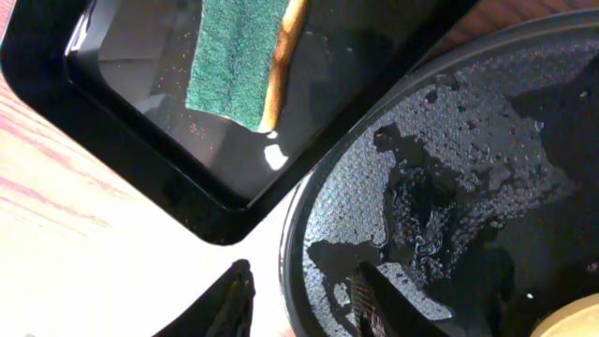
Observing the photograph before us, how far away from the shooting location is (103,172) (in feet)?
0.835

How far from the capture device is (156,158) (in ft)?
0.757

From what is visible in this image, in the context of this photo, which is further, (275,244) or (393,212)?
(275,244)

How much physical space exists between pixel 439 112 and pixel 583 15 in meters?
0.083

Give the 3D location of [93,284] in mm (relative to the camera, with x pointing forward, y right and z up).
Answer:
(310, -215, -119)

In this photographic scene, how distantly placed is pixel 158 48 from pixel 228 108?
0.248ft

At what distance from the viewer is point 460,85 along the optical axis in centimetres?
18.4

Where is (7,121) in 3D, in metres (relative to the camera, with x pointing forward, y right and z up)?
(0.250, -0.244, 0.040)

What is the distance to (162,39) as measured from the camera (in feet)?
0.668

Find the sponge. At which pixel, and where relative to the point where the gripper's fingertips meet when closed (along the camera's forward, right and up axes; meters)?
(234, 65), offset (0.077, -0.037, 0.093)

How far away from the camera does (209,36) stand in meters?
0.168

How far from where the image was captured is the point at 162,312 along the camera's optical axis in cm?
31.0

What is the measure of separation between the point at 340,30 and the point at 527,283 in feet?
0.752

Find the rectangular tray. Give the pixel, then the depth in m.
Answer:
(140, 140), 0.230 m

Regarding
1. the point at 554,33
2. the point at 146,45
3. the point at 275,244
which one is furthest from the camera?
the point at 275,244

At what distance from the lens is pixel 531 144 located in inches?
7.46

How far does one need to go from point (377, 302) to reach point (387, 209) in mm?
162

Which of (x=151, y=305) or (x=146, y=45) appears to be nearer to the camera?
(x=146, y=45)

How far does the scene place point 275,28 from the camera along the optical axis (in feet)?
0.550
